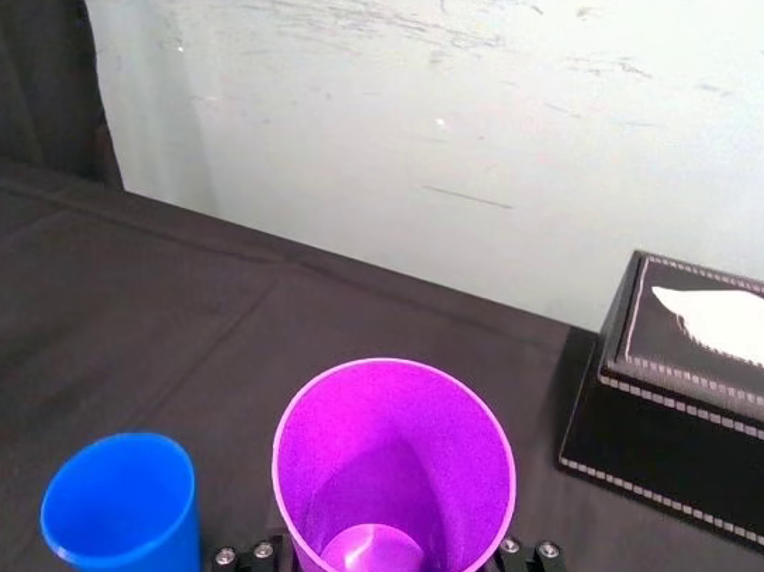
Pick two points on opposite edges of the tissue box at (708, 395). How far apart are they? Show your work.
Physical span ~ 14.9 cm
Edge pixels: (671, 513), (746, 279)
Apparent span = sqrt((746 - 671)**2 + (513 - 279)**2) = 246 px
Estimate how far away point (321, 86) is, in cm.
72.3
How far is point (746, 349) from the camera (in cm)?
29.8
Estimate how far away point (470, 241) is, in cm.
75.1
